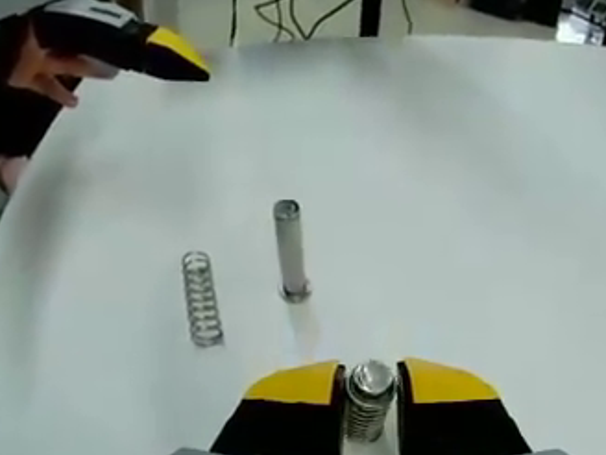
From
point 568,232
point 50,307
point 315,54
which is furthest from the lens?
point 315,54

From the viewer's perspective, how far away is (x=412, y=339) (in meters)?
0.18

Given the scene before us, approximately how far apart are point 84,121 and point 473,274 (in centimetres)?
39.9

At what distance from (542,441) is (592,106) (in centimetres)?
43.1

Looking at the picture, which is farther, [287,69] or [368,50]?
[368,50]

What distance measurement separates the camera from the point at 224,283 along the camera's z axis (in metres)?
0.21

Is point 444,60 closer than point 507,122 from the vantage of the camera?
No

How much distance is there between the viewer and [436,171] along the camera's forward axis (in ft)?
0.92

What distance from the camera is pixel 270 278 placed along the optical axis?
21.3 cm

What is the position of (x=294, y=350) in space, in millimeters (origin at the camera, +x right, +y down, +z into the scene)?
(-5, 58, 180)

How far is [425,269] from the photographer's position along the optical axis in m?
0.21

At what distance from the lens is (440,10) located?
3703 mm

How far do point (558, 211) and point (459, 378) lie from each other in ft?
0.70

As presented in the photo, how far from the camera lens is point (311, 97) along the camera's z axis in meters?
0.38

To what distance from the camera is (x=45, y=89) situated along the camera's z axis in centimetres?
24.5

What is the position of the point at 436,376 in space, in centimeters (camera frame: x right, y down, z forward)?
(3.4, 4.0, 9.3)

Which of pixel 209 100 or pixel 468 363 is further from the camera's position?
pixel 209 100

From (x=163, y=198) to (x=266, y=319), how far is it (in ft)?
0.42

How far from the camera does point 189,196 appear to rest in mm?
267

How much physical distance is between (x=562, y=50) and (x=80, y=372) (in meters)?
0.81

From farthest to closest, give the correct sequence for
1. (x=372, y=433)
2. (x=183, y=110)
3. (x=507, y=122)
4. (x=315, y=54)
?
(x=315, y=54) > (x=183, y=110) > (x=507, y=122) > (x=372, y=433)

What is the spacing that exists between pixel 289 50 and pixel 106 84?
253 millimetres

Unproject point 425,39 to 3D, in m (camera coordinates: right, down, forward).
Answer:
(0.184, -0.289, 0.533)
